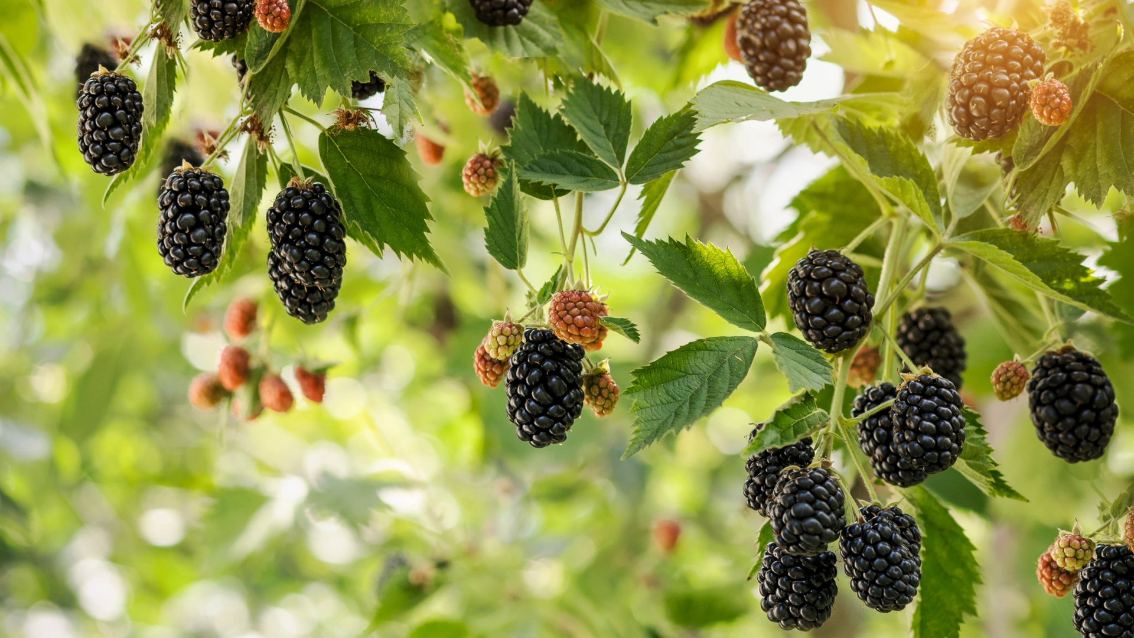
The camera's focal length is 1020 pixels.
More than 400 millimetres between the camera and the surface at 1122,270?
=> Nope.
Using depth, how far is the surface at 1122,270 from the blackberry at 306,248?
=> 221 millimetres.
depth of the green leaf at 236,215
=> 228 millimetres.
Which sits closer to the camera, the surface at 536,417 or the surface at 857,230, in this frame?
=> The surface at 536,417.
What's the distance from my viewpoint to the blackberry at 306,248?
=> 217 millimetres.
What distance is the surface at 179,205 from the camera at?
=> 213 millimetres.
